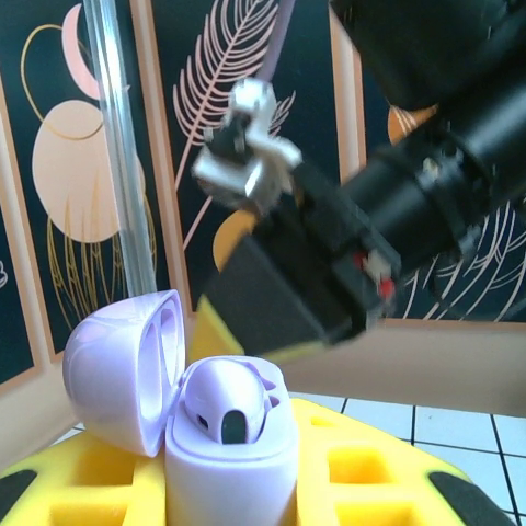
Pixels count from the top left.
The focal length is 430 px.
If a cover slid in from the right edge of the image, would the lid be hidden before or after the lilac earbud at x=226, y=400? after
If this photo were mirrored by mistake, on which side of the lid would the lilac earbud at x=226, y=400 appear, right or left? left
